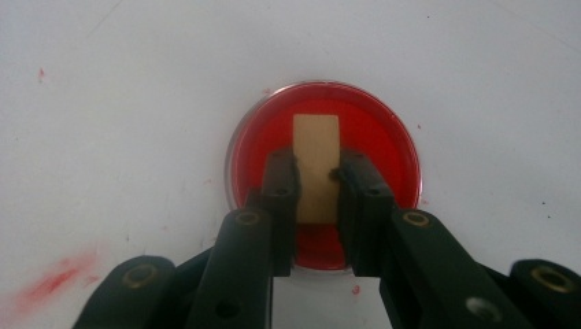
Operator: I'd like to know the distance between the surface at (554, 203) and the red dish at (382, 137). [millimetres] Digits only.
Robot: 93
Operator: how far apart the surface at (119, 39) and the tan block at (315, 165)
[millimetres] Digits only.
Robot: 115
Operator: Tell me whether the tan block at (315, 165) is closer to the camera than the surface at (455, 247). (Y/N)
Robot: N.
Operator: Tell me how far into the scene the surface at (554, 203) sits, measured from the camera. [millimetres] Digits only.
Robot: 141
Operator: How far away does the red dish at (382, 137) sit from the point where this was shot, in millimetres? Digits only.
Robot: 126
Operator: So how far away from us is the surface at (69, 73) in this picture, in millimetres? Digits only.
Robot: 134
